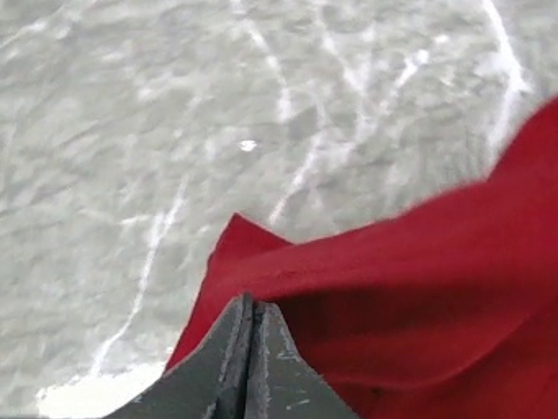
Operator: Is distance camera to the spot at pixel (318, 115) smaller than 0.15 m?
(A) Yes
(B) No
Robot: (B)
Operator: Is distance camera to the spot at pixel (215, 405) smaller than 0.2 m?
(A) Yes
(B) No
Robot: (A)
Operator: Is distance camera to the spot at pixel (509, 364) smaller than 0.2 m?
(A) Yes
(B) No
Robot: (B)
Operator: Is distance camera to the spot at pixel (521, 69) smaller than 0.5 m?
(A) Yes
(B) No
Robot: (A)
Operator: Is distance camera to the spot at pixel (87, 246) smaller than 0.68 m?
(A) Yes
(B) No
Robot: (A)
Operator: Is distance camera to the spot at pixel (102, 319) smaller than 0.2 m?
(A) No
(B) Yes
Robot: (A)
